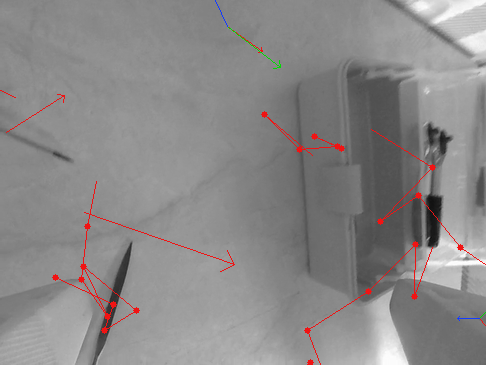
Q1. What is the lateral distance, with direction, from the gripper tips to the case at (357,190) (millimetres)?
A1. 116 millimeters right or so.

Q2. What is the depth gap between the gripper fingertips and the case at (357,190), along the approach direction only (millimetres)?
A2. 192 millimeters from the fingertips.

